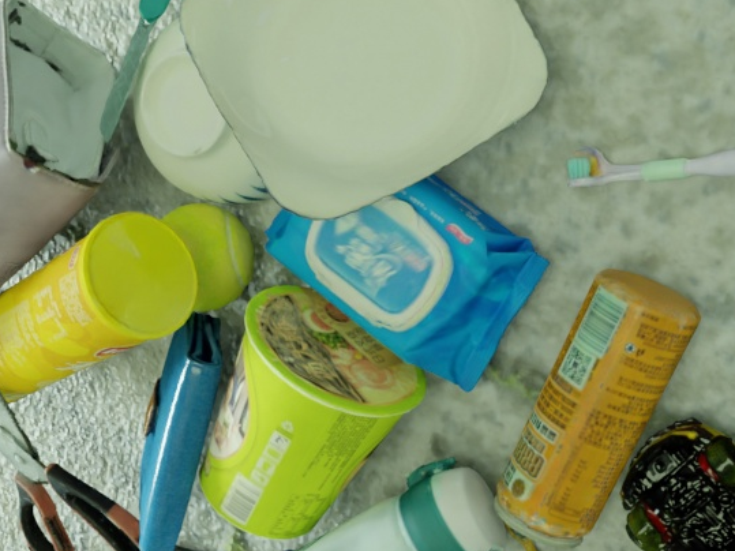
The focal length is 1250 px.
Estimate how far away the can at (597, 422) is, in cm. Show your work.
Edge pixels: (655, 282), (529, 537)
Physical size ≈ 15.3 cm
Size in the image = √((655 − 529)² + (537 − 282)²) = 284 px
Distance = focal length × physical size ÷ size in the image = 1250 × 15.3 ÷ 284 = 67.3 cm
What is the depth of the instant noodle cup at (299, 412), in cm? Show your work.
Edge pixels: (355, 322), (214, 511)
Physical size ≈ 13.8 cm
Size in the image = √((355 − 214)² + (511 − 322)²) = 236 px
Distance = focal length × physical size ÷ size in the image = 1250 × 13.8 ÷ 236 = 73.1 cm
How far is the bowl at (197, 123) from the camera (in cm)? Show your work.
Edge pixels: (168, 25), (259, 200)
Physical size ≈ 11.5 cm
Size in the image = √((259 − 168)² + (200 − 25)²) = 197 px
Distance = focal length × physical size ÷ size in the image = 1250 × 11.5 ÷ 197 = 73.0 cm
